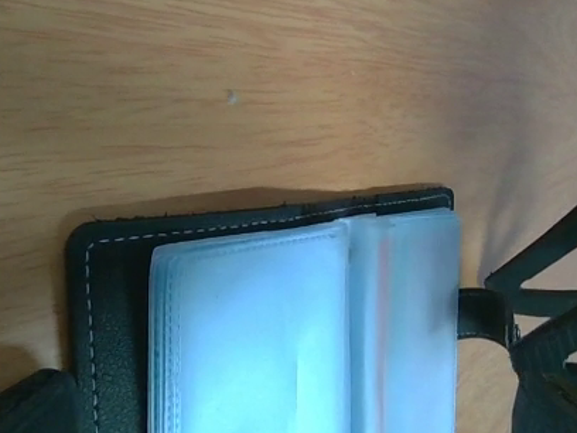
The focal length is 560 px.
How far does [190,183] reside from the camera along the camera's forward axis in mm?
118

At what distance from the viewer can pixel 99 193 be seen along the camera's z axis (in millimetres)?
102

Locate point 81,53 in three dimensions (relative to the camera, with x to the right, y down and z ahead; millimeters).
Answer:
(-37, -29, 97)

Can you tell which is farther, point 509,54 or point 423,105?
point 509,54

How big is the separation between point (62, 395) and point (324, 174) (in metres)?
0.09

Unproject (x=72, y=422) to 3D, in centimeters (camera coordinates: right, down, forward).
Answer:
(-3.6, 3.4, 9.2)

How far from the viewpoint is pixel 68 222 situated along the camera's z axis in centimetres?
9.8

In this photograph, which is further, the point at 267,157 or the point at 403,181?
the point at 403,181

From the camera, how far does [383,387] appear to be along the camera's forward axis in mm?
162

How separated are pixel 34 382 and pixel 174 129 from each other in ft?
0.18

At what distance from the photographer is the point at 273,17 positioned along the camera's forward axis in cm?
13.5

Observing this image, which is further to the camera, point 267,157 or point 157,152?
point 267,157

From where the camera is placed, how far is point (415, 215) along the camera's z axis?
179mm

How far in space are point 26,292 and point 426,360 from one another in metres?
0.13

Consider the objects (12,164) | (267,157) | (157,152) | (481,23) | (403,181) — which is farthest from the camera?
(481,23)

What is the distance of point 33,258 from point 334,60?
3.85 inches

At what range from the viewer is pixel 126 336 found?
4.17 inches

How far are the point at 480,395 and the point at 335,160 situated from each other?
0.528 ft

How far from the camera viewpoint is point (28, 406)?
0.08 m

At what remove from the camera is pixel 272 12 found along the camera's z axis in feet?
0.44

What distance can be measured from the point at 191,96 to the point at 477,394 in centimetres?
20.6

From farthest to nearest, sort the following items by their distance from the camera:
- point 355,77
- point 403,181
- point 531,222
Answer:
1. point 531,222
2. point 403,181
3. point 355,77

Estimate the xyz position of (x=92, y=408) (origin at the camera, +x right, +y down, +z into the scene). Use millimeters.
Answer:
(-36, 35, 102)
